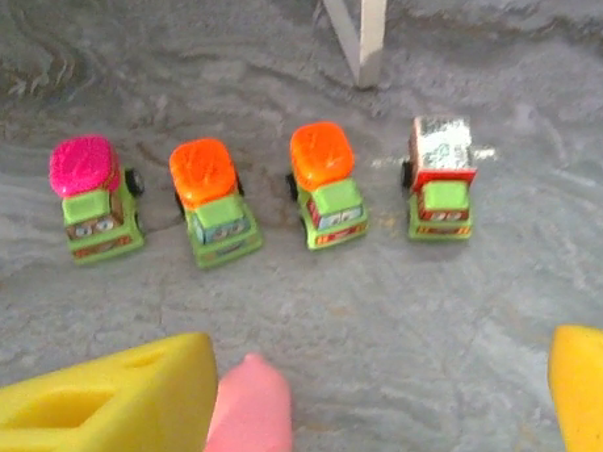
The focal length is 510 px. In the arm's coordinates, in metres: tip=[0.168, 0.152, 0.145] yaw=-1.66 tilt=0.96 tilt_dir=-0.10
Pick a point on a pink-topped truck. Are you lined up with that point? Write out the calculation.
Pink-topped truck: pixel (100, 192)
Going straight down, the gripper lands at: (377, 409)
Gap right in the image ≈ -0.118 m
Gap up in the image ≈ 0.083 m
Image right, in the arm's axes = (cos(yaw), sin(yaw)) = (cos(-1.66), sin(-1.66)) = (-0.089, -0.996)
Image up, in the arm's axes = (-sin(yaw), cos(yaw)) = (0.996, -0.089)
Move = gap right × image right + gap up × image up = -0.118 × (-0.089, -0.996) + 0.083 × (0.996, -0.089) = (0.093, 0.110) m
Goal = tip + move = (0.168, 0.152) + (0.093, 0.110) = (0.261, 0.262) m
Distance to move = √(0.093² + 0.110²) = 0.144 m
Lined up (within 0.02 m)? 0.144 ≥ 0.02, so no
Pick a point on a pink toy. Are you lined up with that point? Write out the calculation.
Pink toy: pixel (82, 163)
Going straight down, the gripper lands at: (377, 409)
Gap right in the image ≈ -0.127 m
Gap up in the image ≈ 0.094 m
Image right, in the arm's axes = (cos(yaw), sin(yaw)) = (cos(-1.66), sin(-1.66)) = (-0.089, -0.996)
Image up, in the arm's axes = (-sin(yaw), cos(yaw)) = (0.996, -0.089)
Move = gap right × image right + gap up × image up = -0.127 × (-0.089, -0.996) + 0.094 × (0.996, -0.089) = (0.105, 0.118) m
Goal = tip + move = (0.168, 0.152) + (0.105, 0.118) = (0.273, 0.270) m
Distance to move = √(0.105² + 0.118²) = 0.158 m
Lined up (within 0.02 m)? 0.158 ≥ 0.02, so no
